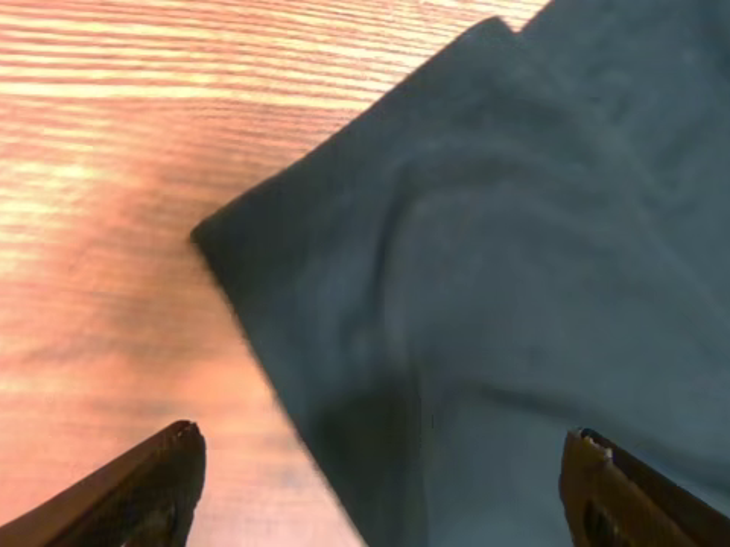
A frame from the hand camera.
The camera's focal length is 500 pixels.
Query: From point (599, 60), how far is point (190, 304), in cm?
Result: 16.5 centimetres
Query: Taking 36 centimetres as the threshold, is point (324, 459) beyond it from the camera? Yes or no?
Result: no
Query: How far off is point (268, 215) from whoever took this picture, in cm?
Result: 16.5 centimetres
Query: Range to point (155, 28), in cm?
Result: 16.4 centimetres
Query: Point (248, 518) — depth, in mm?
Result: 164 millimetres
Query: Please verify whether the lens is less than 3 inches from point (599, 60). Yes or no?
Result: no
